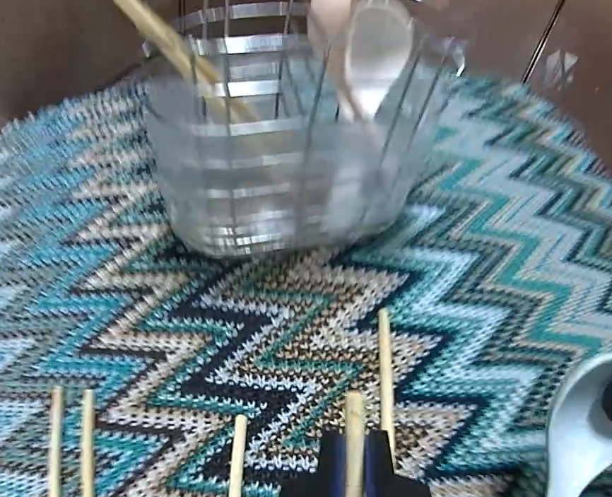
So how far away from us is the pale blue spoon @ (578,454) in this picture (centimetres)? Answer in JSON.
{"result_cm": 14.0}
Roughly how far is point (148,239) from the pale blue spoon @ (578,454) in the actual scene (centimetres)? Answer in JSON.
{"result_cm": 25.0}
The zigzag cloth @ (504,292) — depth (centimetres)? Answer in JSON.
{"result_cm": 24.2}
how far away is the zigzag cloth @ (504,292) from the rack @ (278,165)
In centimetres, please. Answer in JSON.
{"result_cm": 15.4}
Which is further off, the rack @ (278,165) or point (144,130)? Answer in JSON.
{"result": "point (144,130)"}
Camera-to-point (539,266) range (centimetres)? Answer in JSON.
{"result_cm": 25.9}
